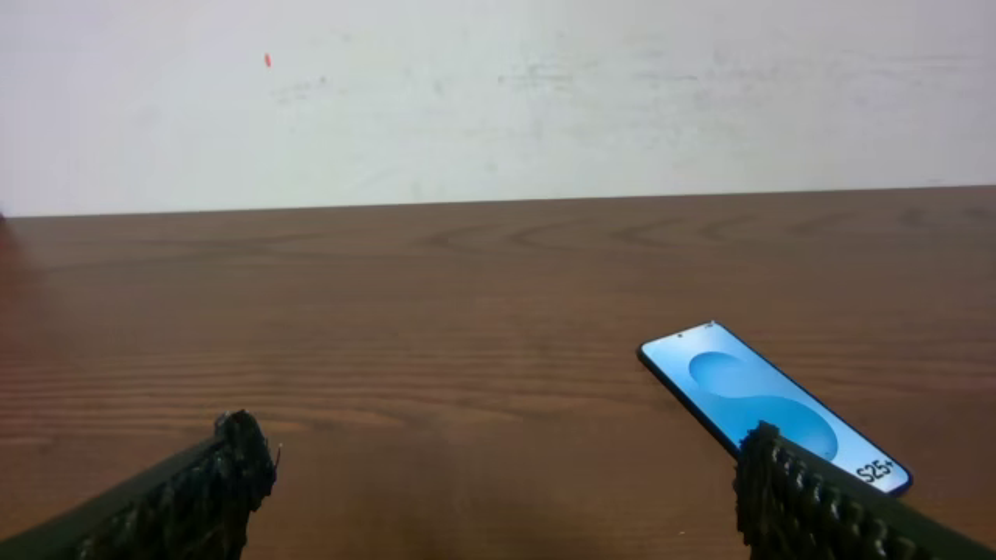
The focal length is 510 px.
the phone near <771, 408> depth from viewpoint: 31.2 centimeters.
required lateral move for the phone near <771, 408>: Right.
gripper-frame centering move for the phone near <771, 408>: 16.8 centimeters right, 13.7 centimeters down.
